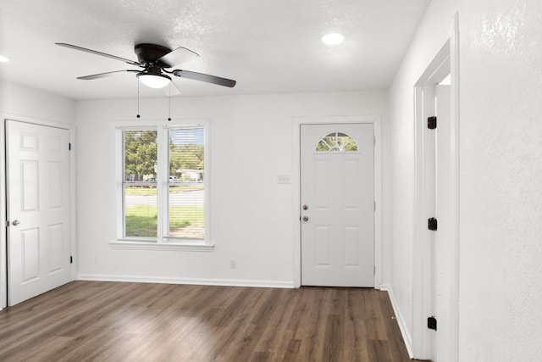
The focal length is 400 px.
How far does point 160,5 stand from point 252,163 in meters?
2.82

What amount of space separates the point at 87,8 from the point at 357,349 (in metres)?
3.08

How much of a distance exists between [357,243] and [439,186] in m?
2.21

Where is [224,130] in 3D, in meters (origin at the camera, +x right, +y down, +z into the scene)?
(-0.59, -0.65, 5.06)

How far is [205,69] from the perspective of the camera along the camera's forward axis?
379cm

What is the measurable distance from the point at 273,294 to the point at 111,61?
3018mm

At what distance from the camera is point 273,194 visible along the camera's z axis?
499 centimetres

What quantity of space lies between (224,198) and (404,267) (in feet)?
8.09

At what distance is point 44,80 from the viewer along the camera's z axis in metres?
4.18

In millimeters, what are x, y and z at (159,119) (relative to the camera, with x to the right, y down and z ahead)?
(-1460, -811, 5188)

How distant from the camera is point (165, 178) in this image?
5238 millimetres

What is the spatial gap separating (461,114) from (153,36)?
7.06 ft

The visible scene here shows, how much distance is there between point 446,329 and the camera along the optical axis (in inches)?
107

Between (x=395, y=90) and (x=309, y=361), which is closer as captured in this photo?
(x=309, y=361)

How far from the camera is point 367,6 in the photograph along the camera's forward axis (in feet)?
7.82

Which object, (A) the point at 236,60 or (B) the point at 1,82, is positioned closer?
(A) the point at 236,60

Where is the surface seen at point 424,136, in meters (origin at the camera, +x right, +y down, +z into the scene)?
(1.09, -0.31, 2.82)

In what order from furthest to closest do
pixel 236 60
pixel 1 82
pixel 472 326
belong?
pixel 1 82 → pixel 236 60 → pixel 472 326

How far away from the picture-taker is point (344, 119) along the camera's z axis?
4844 millimetres

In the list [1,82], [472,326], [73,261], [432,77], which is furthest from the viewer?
[73,261]

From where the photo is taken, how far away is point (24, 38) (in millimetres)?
2928

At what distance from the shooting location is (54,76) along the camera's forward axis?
4.04 meters
